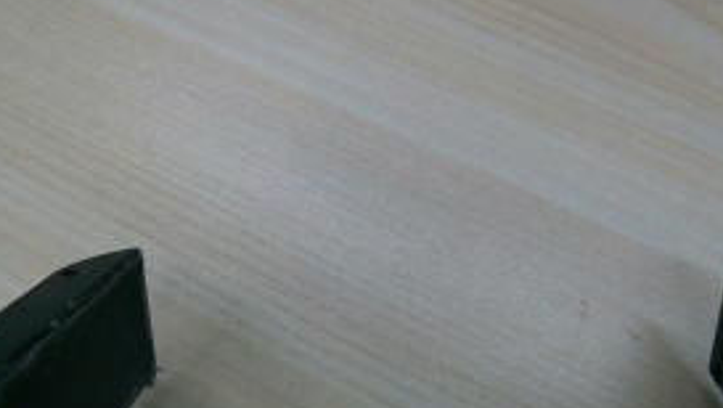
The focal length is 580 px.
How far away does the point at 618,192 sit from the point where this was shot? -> Around 11.9 cm.
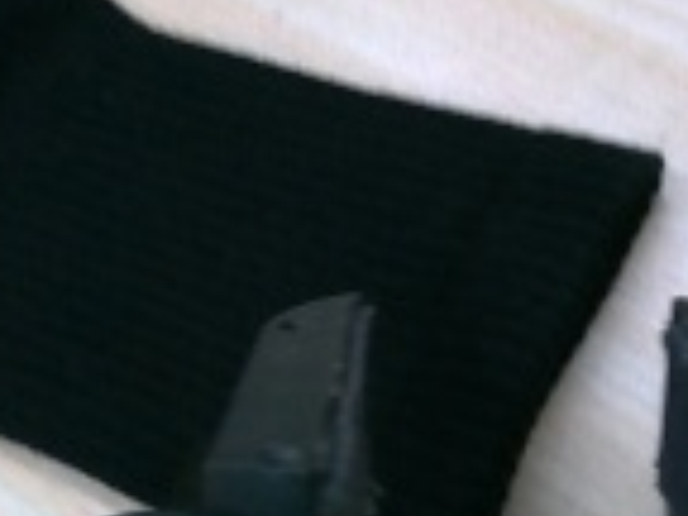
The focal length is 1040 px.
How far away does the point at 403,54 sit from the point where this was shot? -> Around 17.5 cm.
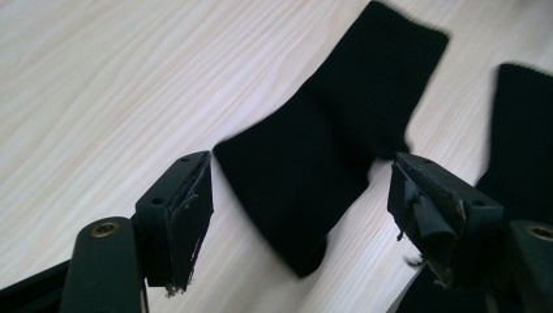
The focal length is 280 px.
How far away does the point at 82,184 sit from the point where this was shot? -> Around 17.8 cm.
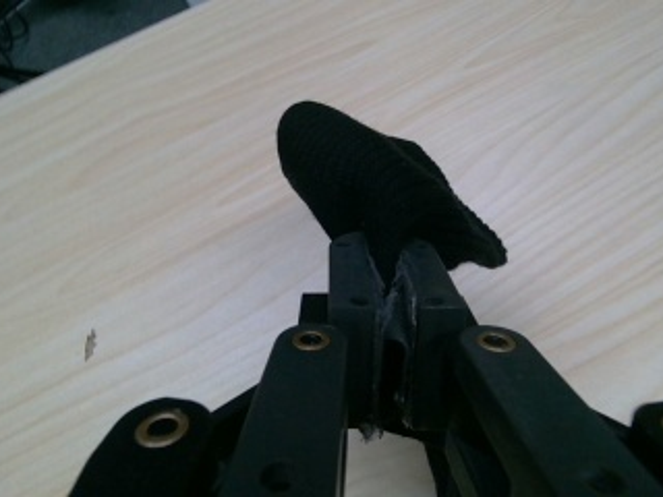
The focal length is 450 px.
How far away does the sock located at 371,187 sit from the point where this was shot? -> Around 13.0 cm.
